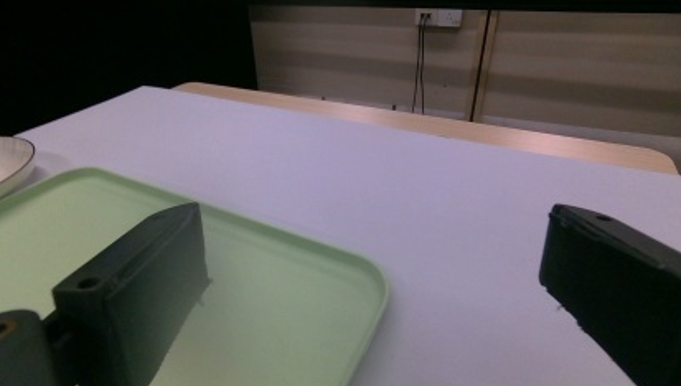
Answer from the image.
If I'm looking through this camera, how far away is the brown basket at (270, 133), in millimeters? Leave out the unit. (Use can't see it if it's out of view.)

can't see it

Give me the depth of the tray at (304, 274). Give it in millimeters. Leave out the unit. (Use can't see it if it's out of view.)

256

